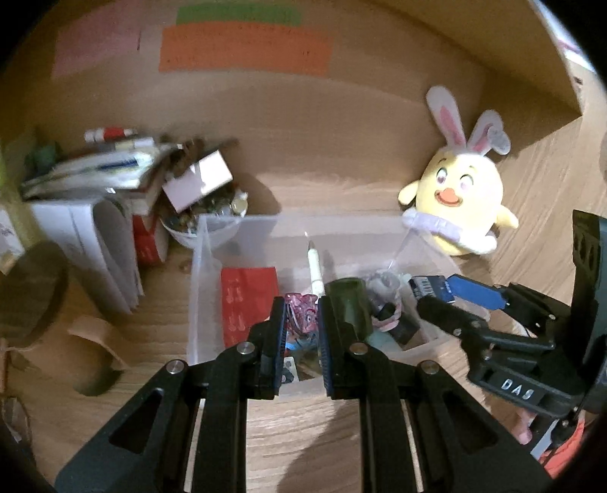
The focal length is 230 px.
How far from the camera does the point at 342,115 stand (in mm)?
285

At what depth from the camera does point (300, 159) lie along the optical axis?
31.6cm

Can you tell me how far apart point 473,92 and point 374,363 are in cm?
48.9

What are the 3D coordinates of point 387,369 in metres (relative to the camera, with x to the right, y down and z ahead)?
(0.027, 0.040, 0.063)

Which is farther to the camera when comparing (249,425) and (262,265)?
(262,265)

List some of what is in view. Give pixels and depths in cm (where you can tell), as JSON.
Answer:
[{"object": "small pink trinket", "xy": [300, 309], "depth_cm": 13.0}, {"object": "clear bin", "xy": [235, 228]}, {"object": "plush", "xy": [461, 205], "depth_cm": 28.1}]

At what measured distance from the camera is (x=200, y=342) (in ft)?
0.410

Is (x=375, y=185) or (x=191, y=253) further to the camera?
(x=375, y=185)

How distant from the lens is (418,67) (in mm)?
244

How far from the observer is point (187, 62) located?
0.181 m

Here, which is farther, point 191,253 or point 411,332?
point 191,253

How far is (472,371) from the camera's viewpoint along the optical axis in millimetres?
85

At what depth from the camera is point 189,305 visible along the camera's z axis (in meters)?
0.137

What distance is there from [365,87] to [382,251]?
0.764ft

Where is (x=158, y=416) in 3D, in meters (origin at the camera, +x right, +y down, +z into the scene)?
(-0.039, 0.046, 0.041)

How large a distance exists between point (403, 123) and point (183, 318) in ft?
1.323

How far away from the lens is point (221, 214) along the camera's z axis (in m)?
0.247

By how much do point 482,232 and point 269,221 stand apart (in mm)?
311
